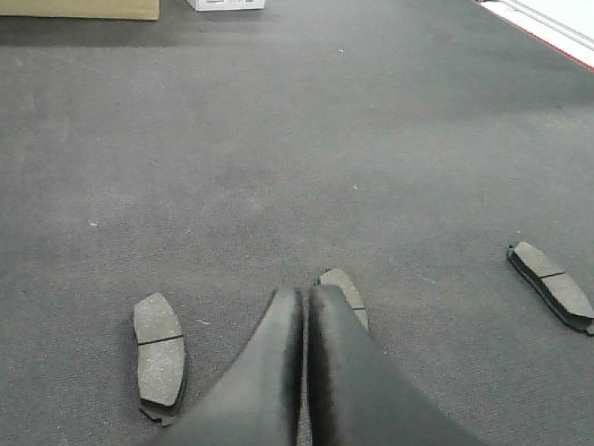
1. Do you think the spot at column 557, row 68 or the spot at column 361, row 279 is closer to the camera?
The spot at column 361, row 279
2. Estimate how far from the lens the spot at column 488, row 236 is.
57.8 centimeters
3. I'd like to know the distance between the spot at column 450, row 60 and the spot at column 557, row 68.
20.0 centimeters
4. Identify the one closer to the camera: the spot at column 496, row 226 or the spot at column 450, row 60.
The spot at column 496, row 226
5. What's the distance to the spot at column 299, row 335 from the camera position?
10.6 centimeters
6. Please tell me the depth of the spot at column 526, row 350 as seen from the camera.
46.6 centimeters
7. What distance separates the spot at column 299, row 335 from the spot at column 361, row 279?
40.6 centimeters
